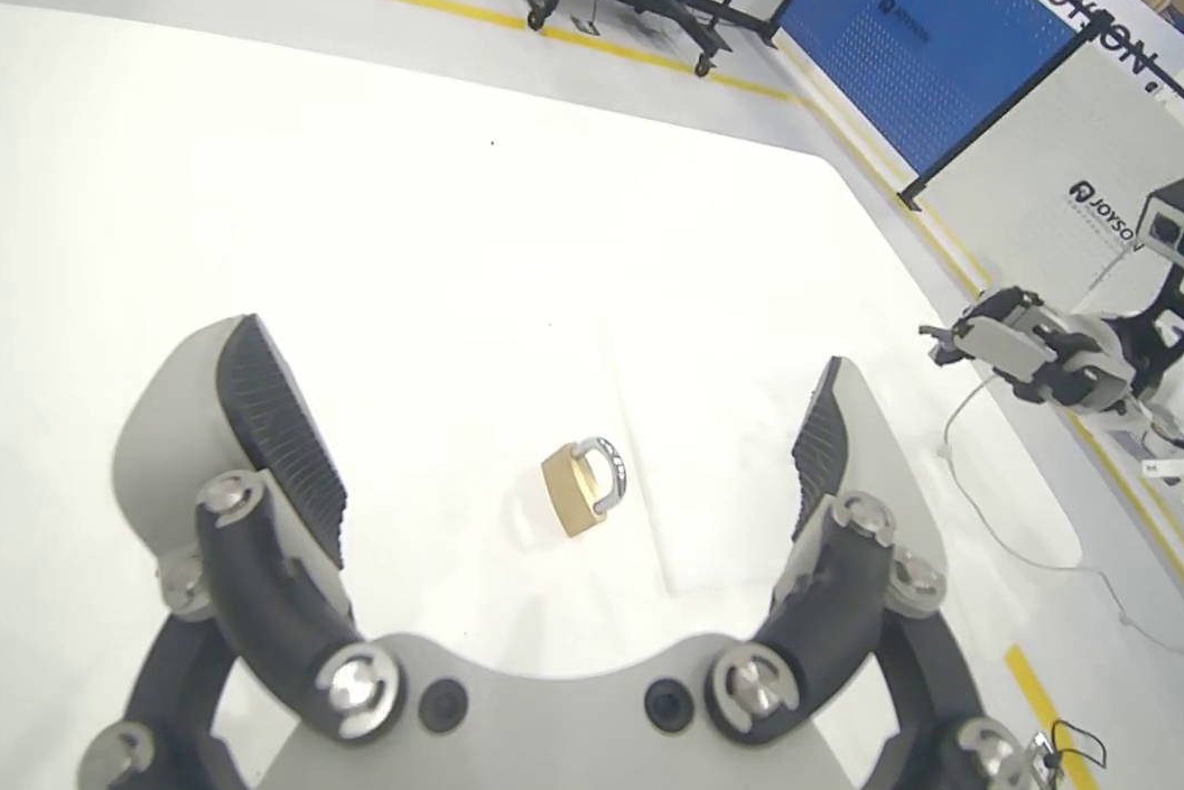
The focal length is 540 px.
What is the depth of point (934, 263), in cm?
272.1
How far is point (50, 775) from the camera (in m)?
0.166
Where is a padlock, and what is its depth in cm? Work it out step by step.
Position in the image: (580, 490)
Edge pixels: (567, 443), (605, 519)
Size in the image = √((605 − 567)² + (519 − 443)²) = 85 px
Actual size ≈ 4.4 cm
Distance from the camera = focal length × actual size / size in the image = 540 × 4.4 / 85 = 28.0 cm
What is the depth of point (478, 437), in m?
0.305
